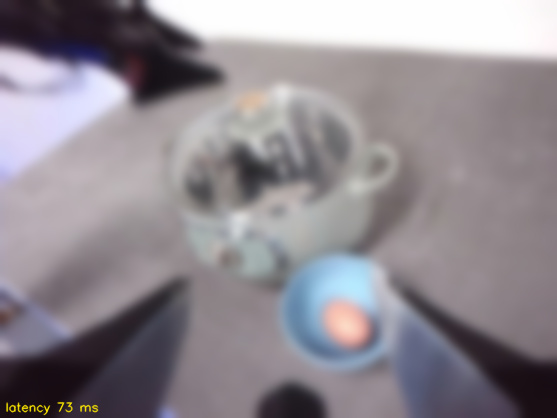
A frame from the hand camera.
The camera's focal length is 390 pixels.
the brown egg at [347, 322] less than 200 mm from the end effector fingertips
No.

